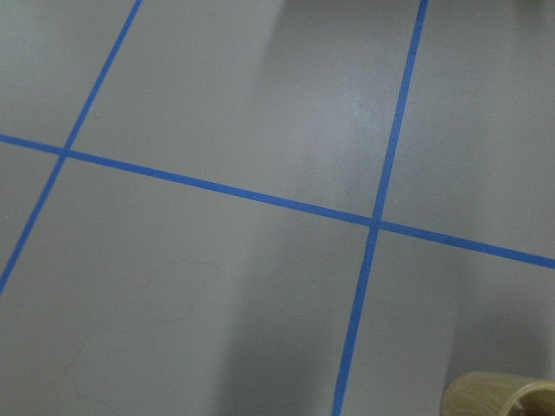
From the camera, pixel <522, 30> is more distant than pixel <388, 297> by 3.3 inches.
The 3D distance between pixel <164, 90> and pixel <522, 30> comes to 18.9 inches.
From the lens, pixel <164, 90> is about 22.2 inches away.
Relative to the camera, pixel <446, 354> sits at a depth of 15.7 inches.
